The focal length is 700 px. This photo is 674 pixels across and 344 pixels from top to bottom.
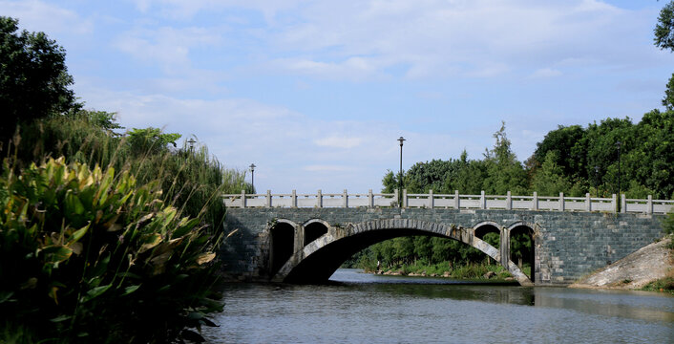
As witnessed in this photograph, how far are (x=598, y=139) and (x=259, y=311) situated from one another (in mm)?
59796

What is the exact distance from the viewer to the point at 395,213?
4262cm

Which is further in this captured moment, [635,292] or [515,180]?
[515,180]

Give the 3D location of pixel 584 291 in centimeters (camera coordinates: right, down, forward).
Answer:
(1284, 621, 3641)

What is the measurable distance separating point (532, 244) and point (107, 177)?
40149 millimetres

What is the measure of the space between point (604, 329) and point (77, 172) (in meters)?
15.1

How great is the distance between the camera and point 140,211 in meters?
9.39

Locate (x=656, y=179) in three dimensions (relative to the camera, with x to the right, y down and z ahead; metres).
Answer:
(27.20, 0.61, 59.84)

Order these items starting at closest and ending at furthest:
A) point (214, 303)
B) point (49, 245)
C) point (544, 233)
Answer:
point (49, 245) → point (214, 303) → point (544, 233)

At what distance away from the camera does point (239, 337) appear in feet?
51.8

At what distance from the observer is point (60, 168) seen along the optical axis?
880 centimetres

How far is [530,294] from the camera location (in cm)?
3397

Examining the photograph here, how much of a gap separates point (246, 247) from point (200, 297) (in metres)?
35.4

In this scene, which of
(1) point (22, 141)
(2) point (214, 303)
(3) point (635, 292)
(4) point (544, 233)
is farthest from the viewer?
(4) point (544, 233)

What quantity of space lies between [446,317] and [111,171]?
15.1m

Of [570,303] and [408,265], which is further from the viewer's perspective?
[408,265]

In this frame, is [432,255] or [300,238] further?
[432,255]

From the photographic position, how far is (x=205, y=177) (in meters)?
29.5

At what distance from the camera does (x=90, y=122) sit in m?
21.7

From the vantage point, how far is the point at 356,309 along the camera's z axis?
81.0 ft

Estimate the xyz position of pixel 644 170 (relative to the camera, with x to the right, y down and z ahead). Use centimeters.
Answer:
(2666, -12, 6084)

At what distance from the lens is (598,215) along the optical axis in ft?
137

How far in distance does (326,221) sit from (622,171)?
34115 millimetres
